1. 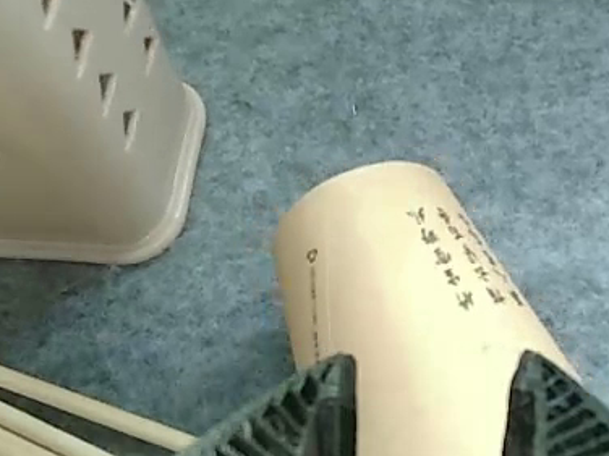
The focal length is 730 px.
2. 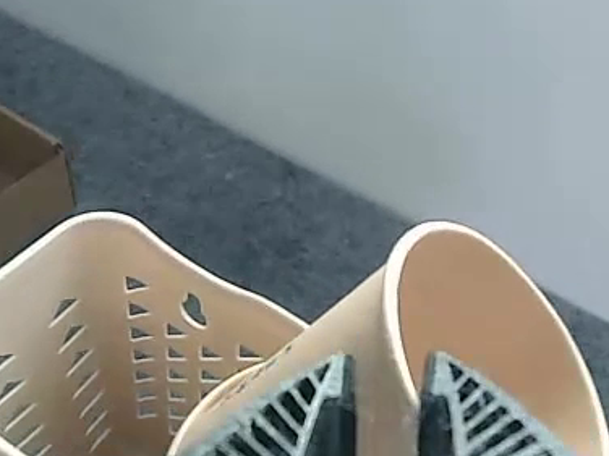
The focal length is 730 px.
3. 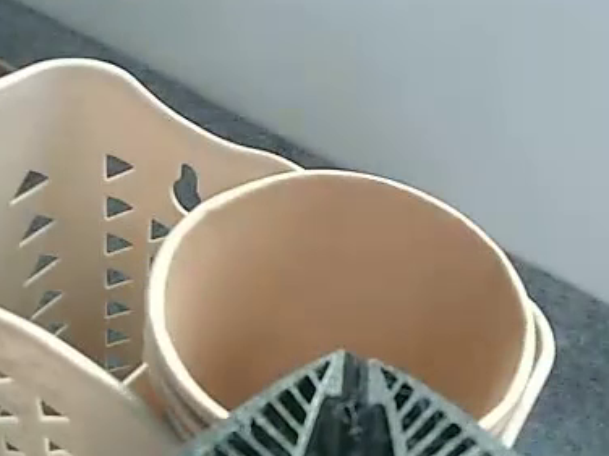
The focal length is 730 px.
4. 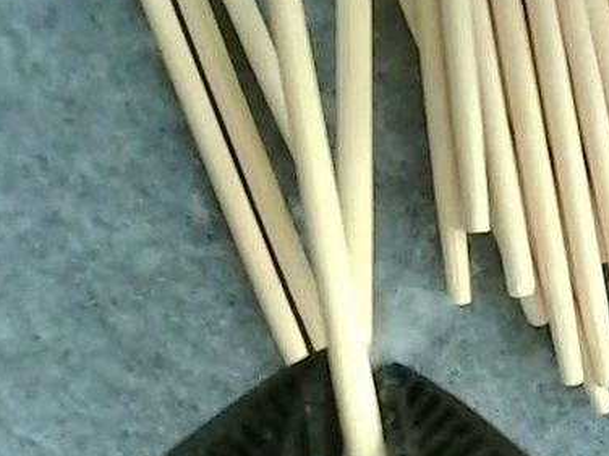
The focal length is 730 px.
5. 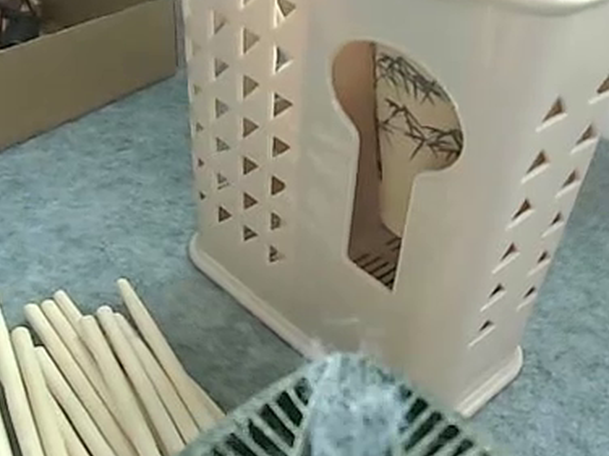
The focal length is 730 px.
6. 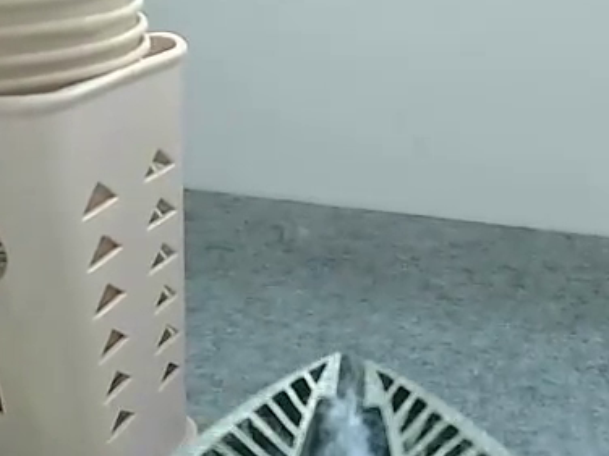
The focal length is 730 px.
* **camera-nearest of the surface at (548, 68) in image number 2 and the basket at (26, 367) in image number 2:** The basket at (26, 367) in image number 2.
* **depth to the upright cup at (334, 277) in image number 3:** 18.3 cm.
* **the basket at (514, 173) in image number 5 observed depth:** 18.6 cm.
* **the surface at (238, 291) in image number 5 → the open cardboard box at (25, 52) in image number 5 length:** 15.9 cm.
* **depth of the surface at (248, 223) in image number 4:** 15.3 cm.
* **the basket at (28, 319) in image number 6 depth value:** 20.6 cm.
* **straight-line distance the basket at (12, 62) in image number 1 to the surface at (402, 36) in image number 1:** 15.1 cm.
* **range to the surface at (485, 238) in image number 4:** 15.2 cm.
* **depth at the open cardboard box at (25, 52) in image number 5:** 35.9 cm.
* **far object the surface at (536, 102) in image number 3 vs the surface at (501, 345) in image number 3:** The surface at (536, 102) in image number 3.
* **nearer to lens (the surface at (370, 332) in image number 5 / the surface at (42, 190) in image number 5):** The surface at (370, 332) in image number 5.
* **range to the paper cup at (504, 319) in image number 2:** 17.9 cm.
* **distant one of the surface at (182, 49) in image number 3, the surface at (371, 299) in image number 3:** The surface at (182, 49) in image number 3.
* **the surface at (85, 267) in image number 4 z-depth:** 16.0 cm.
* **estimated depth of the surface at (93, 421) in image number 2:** 31.8 cm.
